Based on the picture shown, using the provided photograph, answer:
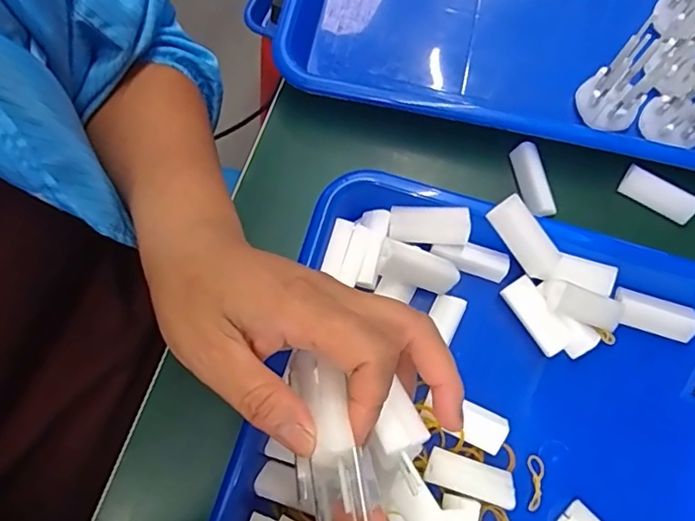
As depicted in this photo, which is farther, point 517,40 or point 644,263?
point 517,40

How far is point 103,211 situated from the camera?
0.266 m

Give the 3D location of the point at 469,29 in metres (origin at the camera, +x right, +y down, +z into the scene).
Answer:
(0.081, -0.154, 0.367)

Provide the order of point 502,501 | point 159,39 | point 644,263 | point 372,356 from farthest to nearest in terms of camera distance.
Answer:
point 159,39 > point 644,263 > point 502,501 > point 372,356

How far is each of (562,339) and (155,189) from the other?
0.229 meters

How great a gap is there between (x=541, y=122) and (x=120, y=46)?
239 millimetres

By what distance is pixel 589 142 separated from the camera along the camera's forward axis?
1.067 feet

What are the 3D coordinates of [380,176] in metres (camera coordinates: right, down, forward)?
(0.019, -0.048, 0.313)

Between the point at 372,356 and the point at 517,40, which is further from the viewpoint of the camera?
the point at 517,40

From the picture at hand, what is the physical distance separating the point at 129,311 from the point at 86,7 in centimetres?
16.1

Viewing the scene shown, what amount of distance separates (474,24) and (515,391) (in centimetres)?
24.1

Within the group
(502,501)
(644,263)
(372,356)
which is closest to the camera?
(372,356)

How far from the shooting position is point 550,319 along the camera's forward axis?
0.305 meters

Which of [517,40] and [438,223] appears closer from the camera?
[438,223]

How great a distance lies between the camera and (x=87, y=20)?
0.281 metres

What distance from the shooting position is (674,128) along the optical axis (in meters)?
0.334

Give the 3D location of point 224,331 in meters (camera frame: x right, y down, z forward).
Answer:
(-0.048, 0.028, 0.214)

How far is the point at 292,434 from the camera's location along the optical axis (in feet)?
0.680

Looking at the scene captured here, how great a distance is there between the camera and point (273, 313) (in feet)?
0.681

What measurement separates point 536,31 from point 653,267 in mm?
175

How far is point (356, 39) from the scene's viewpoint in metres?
0.368

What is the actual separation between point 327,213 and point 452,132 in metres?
0.100

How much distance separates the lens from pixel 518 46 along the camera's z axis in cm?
36.6
